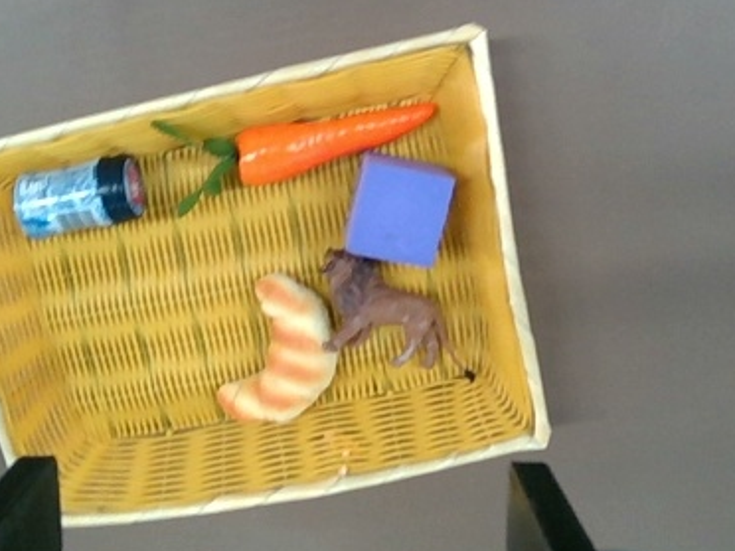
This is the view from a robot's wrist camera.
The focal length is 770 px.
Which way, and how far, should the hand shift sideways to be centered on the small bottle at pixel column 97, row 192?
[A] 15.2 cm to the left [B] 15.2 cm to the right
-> [A]
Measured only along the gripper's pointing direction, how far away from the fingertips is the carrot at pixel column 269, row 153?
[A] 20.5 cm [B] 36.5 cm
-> [B]
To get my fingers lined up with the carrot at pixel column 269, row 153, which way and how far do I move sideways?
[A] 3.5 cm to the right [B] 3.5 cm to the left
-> [B]
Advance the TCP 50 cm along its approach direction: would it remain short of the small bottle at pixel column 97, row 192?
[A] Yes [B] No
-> [B]
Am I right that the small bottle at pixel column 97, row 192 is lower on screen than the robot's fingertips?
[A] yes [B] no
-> [B]
